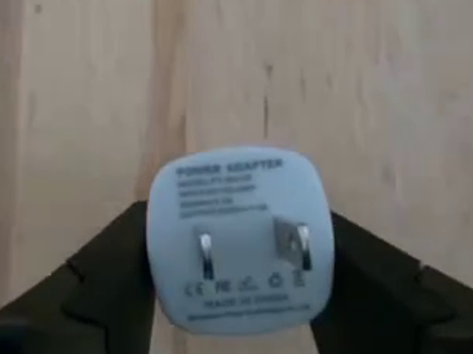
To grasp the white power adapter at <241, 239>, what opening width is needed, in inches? 1.2 in
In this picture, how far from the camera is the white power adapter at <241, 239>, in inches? 3.2 in
